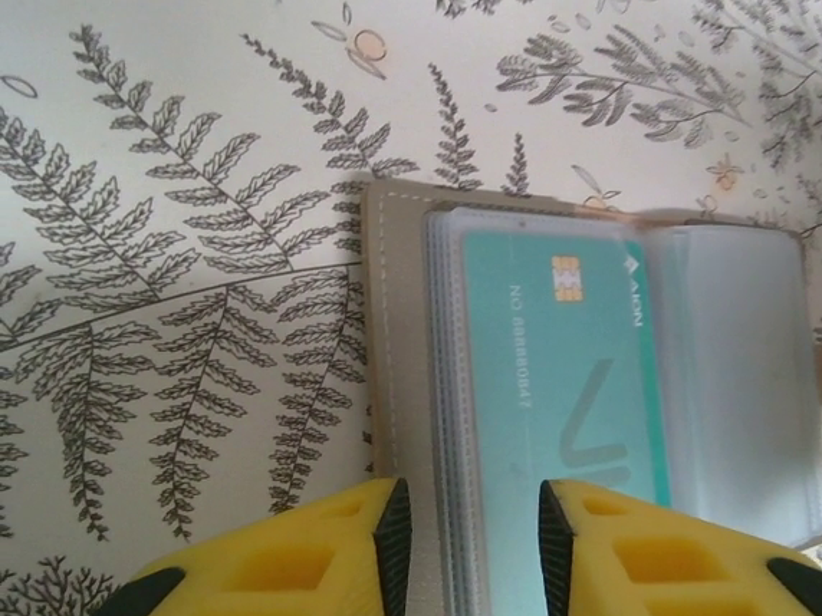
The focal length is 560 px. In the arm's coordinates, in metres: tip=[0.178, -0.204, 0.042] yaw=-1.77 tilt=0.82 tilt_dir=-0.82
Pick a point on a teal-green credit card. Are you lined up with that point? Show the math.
Teal-green credit card: pixel (575, 371)
Spot straight below the gripper: (420, 489)
Gap right in the picture ≈ 0.038 m
Gap up in the picture ≈ 0.024 m
Picture right, in the arm's axes = (cos(yaw), sin(yaw)) = (cos(-1.77), sin(-1.77)) = (-0.198, -0.980)
Picture up, in the arm's axes = (-sin(yaw), cos(yaw)) = (0.980, -0.198)
Move = gap right · picture right + gap up · picture up = 0.038 · (-0.198, -0.980) + 0.024 · (0.980, -0.198) = (0.016, -0.042) m
Target = tip + move = (0.178, -0.204) + (0.016, -0.042) = (0.194, -0.246) m
Distance to move = √(0.016² + (-0.042)²) = 0.045 m
Lined up (within 0.02 m)? 0.045 ≥ 0.02, so no
